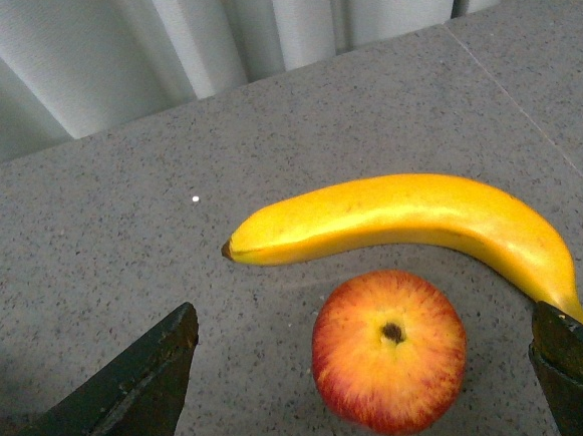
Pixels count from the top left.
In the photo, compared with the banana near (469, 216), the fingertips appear lower.
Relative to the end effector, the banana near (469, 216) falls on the right.
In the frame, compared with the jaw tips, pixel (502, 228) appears higher.
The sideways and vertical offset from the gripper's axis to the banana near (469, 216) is 6.8cm to the right and 3.1cm down.
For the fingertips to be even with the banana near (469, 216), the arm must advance 10.4cm.
